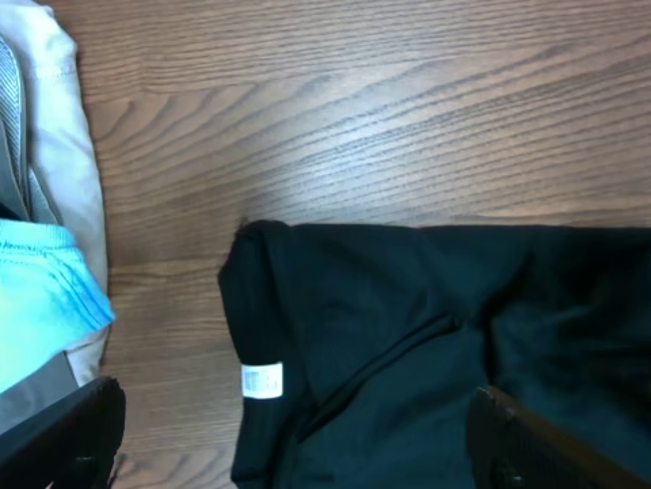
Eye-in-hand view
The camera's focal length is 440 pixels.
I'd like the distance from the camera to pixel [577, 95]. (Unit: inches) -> ~13.9 inches
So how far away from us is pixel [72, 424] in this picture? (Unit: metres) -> ~0.072 metres
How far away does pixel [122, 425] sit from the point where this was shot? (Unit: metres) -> ~0.094 metres
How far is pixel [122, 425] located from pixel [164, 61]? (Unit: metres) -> ~0.295 metres
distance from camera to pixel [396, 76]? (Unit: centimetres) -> ~33.7 centimetres
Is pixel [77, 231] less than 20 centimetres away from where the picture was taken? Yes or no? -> no
